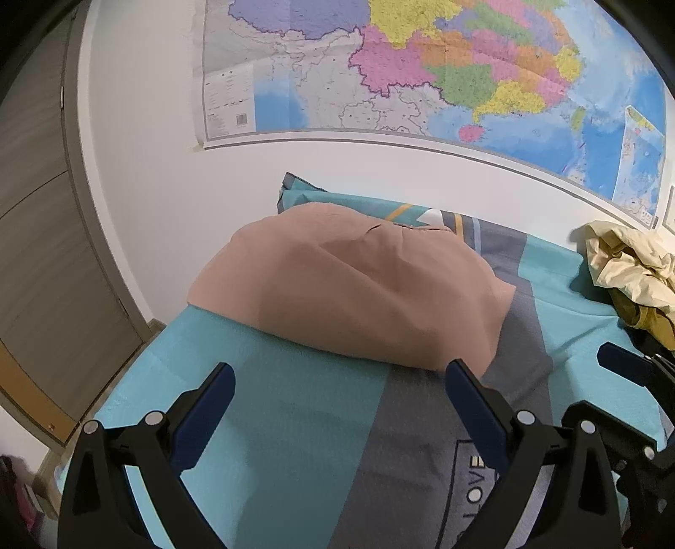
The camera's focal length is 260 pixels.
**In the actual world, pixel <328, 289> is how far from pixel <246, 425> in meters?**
0.131 meters

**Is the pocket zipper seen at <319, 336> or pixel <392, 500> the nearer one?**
no pocket zipper in this image

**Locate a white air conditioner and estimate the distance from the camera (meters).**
not in this picture

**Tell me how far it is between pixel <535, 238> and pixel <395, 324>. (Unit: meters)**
0.330 meters

